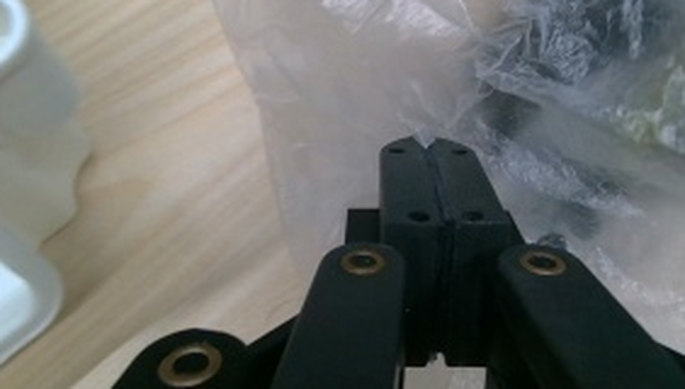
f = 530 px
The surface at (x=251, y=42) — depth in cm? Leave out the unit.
19.0
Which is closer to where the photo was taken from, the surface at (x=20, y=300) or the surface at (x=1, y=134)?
surface at (x=1, y=134)
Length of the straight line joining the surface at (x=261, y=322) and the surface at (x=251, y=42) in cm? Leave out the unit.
9.7
